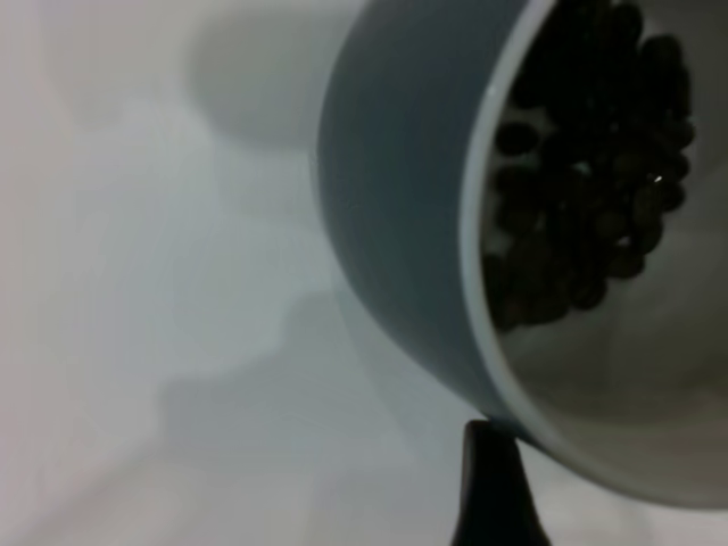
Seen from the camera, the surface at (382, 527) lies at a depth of 17.6 cm.
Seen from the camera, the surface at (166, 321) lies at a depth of 15.5 cm.
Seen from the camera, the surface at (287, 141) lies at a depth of 14.9 cm.
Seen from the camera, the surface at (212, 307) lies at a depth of 15.6 cm.
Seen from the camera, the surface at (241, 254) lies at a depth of 15.4 cm.
